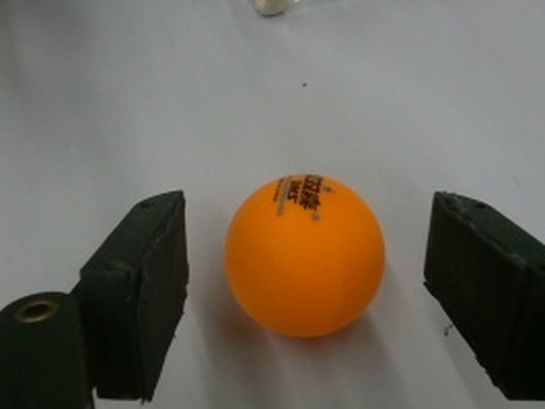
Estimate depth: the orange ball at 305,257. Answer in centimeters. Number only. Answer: 9.5
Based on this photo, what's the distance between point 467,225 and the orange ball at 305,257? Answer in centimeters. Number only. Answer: 3.3
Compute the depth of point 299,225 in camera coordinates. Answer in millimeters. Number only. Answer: 97
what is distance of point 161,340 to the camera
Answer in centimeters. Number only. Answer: 7.9
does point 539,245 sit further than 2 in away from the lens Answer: yes
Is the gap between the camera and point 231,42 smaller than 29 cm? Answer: yes
